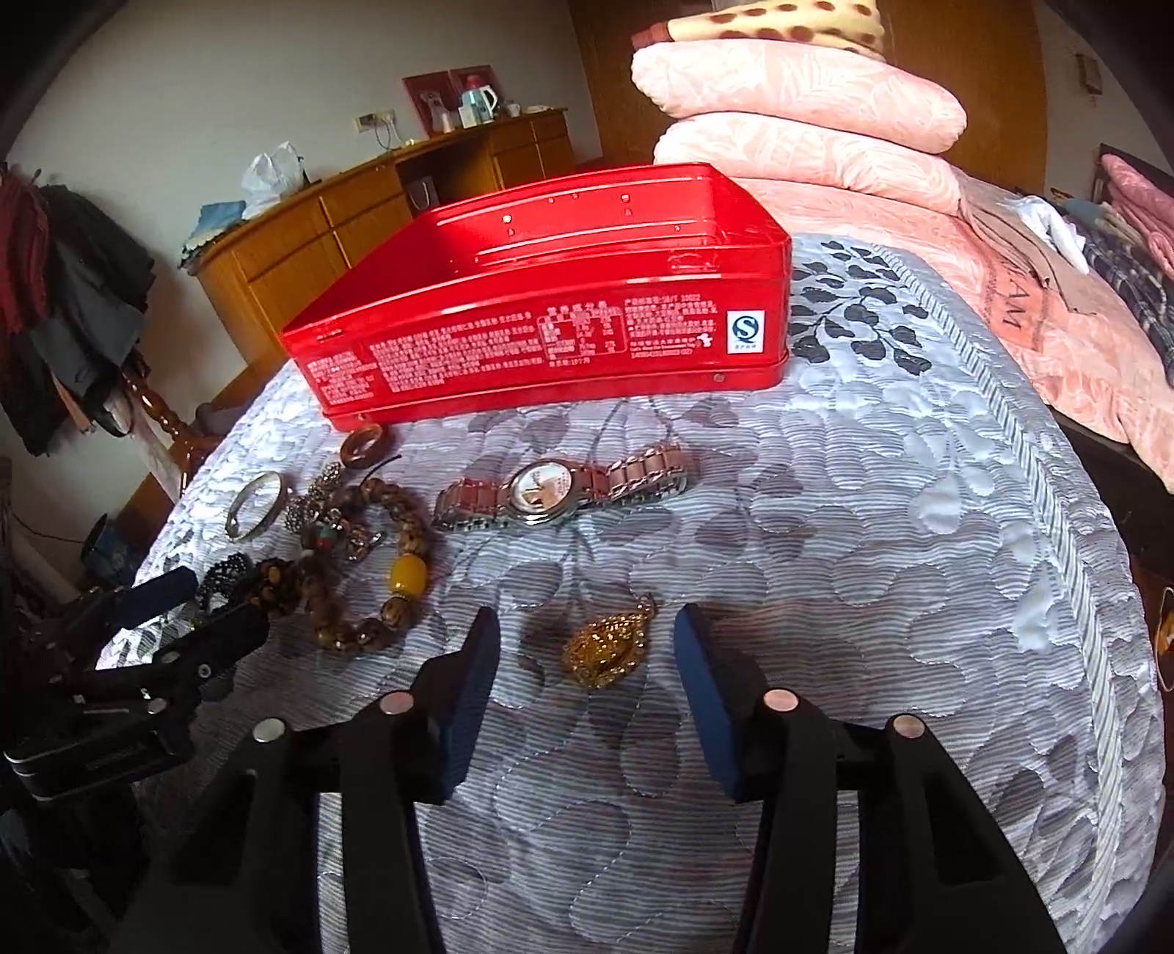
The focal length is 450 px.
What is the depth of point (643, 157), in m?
3.07
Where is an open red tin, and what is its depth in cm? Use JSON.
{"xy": [543, 323], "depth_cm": 17.4}
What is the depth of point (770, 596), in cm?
12.8
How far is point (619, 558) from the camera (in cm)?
14.8
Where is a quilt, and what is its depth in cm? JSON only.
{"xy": [843, 529], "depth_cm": 13.7}
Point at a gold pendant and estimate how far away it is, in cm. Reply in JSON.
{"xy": [608, 646], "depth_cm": 12.5}
